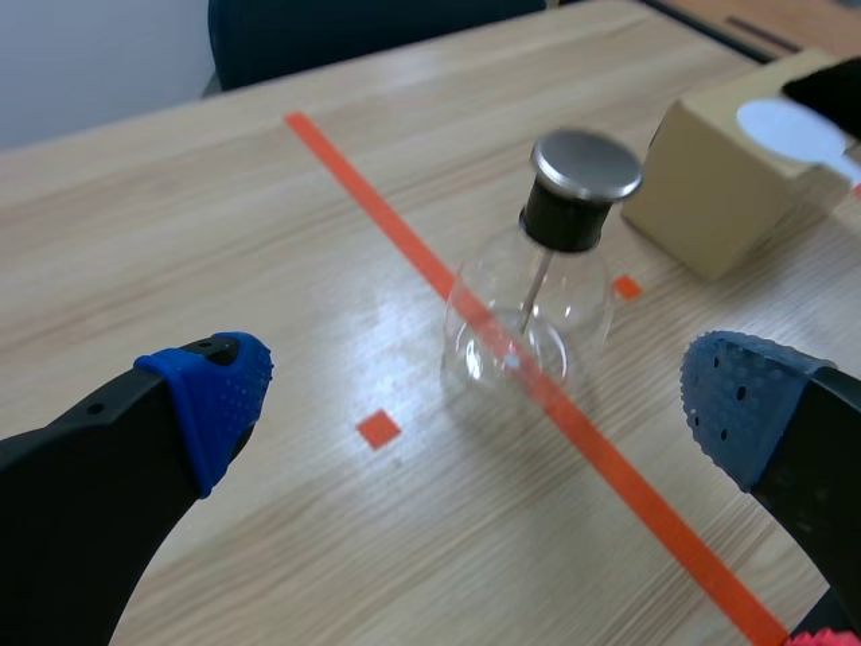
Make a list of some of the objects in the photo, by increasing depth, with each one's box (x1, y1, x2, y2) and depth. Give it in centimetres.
1. clear glass bottle: [444, 131, 642, 386], 27.2 cm
2. cardboard box: [623, 50, 849, 279], 36.9 cm
3. dark blue chair: [209, 0, 545, 90], 53.3 cm

